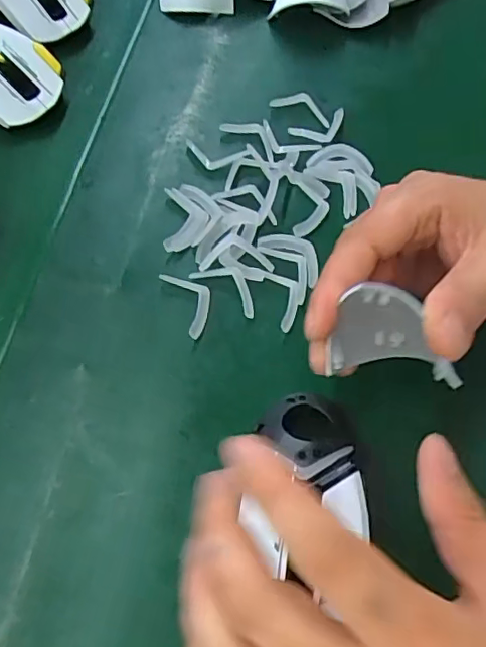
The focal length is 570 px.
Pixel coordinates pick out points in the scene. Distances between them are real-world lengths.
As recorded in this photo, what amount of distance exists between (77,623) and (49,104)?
0.326 m

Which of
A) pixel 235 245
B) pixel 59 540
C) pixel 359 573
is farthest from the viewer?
pixel 235 245

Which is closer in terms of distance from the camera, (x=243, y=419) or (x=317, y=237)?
(x=243, y=419)

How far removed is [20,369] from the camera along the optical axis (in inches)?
12.86

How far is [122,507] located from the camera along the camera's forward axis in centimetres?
29.4

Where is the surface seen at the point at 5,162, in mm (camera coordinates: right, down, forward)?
(-164, -111, 387)

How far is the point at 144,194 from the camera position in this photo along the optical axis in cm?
37.9

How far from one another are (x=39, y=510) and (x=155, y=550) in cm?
6.2

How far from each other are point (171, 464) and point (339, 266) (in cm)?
14.1

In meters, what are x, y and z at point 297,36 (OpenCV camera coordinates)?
(0.043, -0.228, 0.447)

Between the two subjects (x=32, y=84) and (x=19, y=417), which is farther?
(x=32, y=84)

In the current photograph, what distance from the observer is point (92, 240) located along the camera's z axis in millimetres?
362

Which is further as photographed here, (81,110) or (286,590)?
(81,110)

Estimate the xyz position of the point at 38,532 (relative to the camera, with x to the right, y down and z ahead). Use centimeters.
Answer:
(-10.2, 10.5, 28.5)

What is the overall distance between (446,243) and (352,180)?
0.141m

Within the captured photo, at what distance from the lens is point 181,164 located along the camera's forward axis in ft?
1.279

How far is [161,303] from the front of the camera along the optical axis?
1.129 ft

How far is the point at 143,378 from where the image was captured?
32.6cm

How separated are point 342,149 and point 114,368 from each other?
0.219 metres

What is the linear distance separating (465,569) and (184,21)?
42.7cm

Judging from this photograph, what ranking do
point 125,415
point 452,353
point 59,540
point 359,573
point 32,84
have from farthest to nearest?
point 32,84, point 125,415, point 59,540, point 452,353, point 359,573

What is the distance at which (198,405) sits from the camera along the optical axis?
321 mm

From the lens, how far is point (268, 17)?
0.457 m
